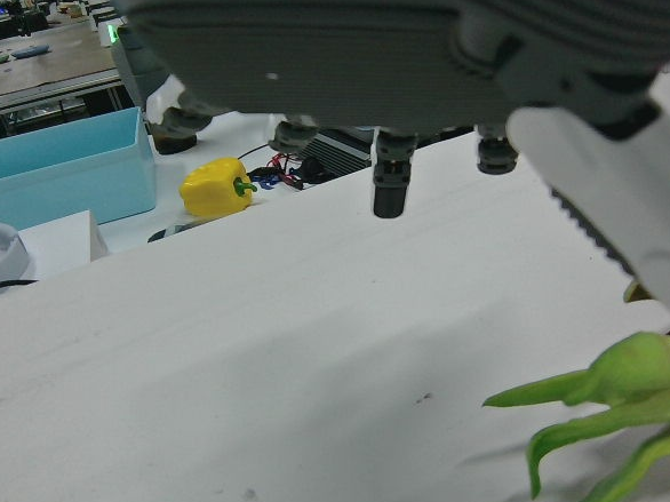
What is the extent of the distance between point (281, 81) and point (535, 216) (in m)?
0.40

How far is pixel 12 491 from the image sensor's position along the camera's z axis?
274 mm

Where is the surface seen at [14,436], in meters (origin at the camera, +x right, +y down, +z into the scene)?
(-0.185, 0.107, 0.306)

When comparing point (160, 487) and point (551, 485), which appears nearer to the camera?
point (551, 485)

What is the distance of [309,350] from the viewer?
34.0cm

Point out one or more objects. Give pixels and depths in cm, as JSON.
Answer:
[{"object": "green leaves", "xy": [613, 414], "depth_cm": 20.3}]

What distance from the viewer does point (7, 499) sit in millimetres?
270

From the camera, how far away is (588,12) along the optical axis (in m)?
0.07

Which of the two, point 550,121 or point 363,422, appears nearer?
point 550,121

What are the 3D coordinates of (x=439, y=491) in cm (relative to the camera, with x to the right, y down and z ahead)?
(4.9, 11.3, 24.8)

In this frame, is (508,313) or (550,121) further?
(508,313)

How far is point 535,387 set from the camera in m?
0.26

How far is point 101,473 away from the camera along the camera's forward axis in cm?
27.7

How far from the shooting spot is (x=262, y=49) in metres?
0.09

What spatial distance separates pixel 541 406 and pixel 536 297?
3.79 inches

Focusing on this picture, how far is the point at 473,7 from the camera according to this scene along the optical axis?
2.84 inches

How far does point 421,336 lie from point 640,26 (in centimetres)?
28.6

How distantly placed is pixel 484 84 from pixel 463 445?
0.735 ft
